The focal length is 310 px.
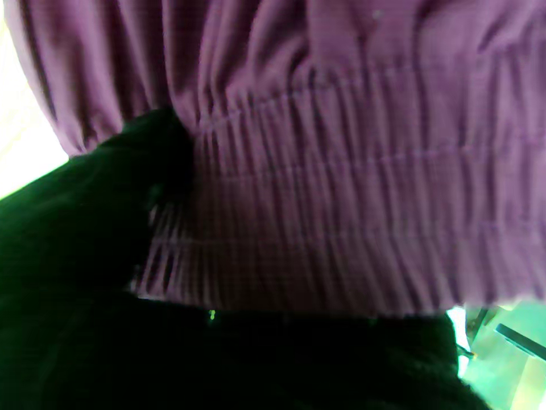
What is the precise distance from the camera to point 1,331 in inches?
1.81

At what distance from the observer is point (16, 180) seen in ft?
1.662

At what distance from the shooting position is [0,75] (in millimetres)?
495

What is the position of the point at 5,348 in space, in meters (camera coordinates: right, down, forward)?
(-0.042, 0.023, 0.045)

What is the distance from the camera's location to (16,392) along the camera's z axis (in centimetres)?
4.2

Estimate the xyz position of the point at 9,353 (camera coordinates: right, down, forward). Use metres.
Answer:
(-0.041, 0.023, 0.045)

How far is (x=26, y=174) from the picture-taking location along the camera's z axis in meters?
0.514

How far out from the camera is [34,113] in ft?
1.708

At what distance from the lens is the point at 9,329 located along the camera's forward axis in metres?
0.047

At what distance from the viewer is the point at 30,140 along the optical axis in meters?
0.518

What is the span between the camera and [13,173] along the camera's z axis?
50.6cm

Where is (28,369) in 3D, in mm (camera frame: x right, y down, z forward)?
(-38, 25, 44)
